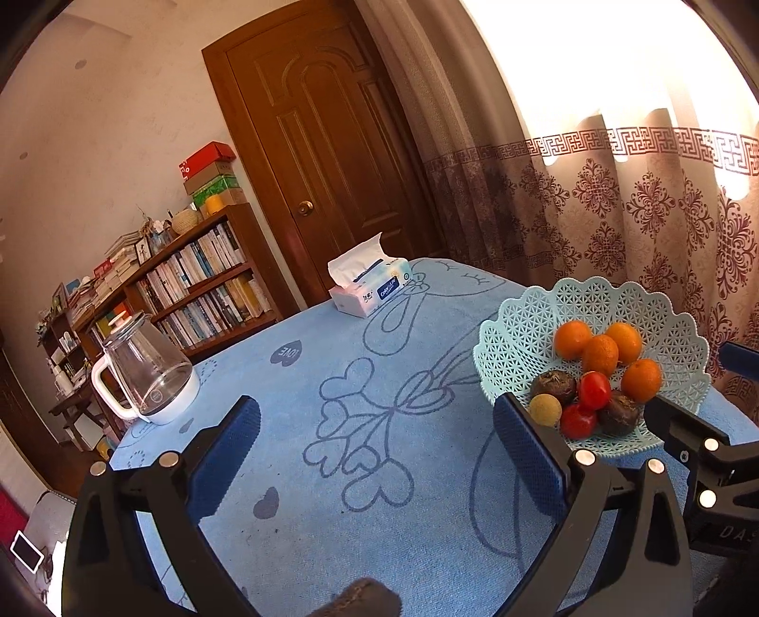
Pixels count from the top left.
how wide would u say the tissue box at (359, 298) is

approximately 6.4 centimetres

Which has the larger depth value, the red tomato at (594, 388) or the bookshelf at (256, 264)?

the bookshelf

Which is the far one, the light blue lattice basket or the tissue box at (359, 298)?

the tissue box

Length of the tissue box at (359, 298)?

approximately 15.1 centimetres

